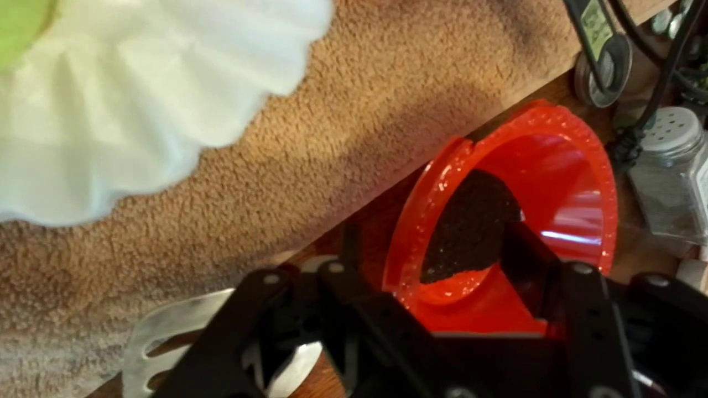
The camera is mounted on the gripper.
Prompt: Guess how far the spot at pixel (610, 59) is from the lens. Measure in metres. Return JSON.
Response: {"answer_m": 0.209}

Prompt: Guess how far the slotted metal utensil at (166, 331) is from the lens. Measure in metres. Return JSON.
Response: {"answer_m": 0.128}

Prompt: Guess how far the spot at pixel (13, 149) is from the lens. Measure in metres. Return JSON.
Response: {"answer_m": 0.096}

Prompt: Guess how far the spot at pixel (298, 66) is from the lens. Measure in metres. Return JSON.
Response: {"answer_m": 0.115}

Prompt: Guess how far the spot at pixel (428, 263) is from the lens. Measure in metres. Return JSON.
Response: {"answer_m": 0.220}

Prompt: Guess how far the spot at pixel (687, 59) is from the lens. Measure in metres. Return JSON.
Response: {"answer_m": 0.308}

